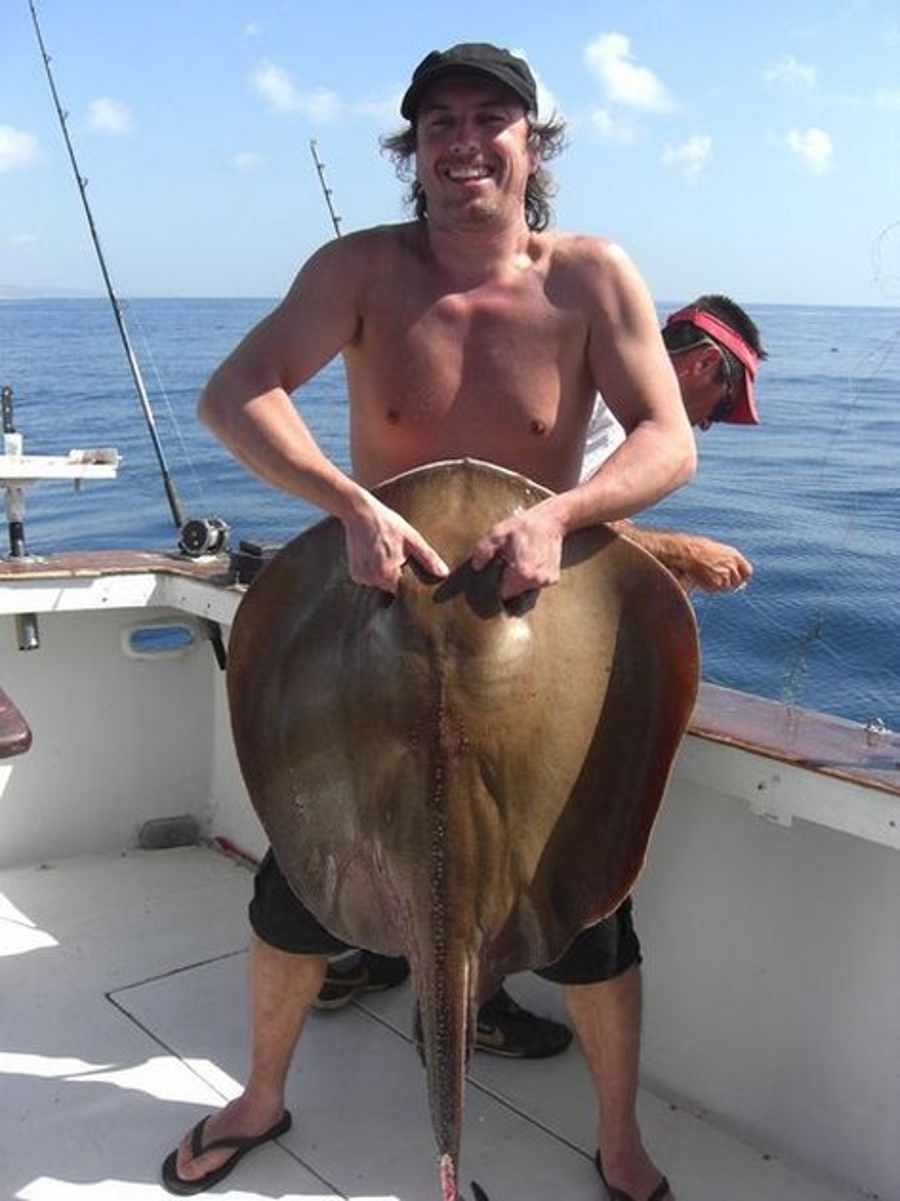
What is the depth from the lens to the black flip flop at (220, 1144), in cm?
235.5
